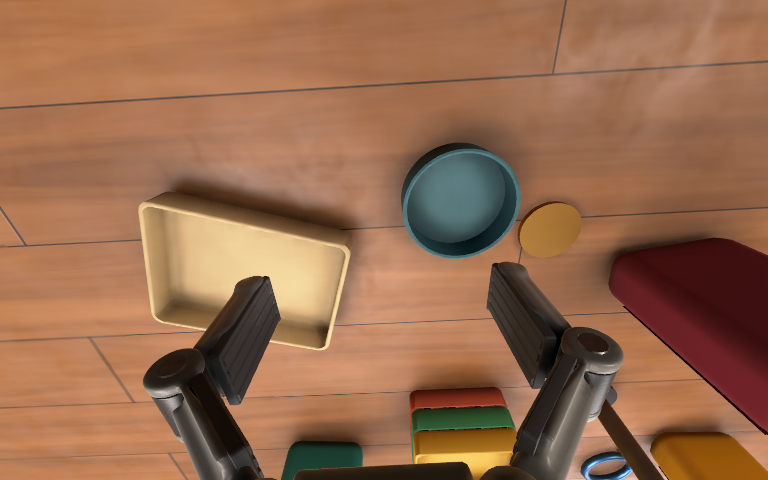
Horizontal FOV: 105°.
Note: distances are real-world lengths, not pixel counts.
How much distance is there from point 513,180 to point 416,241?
0.274ft

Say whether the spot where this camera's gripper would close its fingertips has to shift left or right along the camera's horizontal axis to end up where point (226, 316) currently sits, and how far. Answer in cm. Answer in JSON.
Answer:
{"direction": "left", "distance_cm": 5.5}

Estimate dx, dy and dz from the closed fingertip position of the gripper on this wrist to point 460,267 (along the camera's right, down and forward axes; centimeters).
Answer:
(7.3, 0.3, 14.3)

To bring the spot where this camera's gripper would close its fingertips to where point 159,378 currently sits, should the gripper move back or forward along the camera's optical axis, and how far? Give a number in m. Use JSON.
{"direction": "back", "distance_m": 0.052}

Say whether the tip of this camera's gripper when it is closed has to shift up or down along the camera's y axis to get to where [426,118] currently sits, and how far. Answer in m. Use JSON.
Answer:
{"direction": "up", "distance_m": 0.113}

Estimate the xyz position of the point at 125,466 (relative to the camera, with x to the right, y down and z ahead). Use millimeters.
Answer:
(-376, 329, 429)

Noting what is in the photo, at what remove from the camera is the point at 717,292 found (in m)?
0.20

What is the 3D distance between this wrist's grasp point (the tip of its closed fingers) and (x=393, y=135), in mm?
135

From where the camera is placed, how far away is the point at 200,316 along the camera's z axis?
0.919ft

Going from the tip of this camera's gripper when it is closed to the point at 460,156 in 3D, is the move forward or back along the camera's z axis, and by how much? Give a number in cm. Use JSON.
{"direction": "forward", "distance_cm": 9.3}

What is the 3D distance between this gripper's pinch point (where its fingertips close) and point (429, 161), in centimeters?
11.1

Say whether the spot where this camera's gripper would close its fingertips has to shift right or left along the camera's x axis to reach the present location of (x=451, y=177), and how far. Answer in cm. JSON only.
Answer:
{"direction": "right", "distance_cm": 5.5}

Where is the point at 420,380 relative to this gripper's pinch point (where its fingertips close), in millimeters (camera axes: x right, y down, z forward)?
(44, 143, 214)

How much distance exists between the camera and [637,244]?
26.7cm

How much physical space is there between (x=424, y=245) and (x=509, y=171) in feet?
0.27

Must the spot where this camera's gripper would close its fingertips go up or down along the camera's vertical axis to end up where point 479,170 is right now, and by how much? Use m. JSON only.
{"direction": "up", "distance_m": 0.078}

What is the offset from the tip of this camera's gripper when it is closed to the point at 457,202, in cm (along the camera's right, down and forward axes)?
(6.2, -5.4, 11.0)

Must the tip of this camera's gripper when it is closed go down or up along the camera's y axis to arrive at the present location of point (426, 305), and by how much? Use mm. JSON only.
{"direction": "down", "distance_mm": 43}

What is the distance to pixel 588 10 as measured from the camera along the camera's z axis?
0.19 m

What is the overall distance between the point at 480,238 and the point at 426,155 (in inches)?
3.34
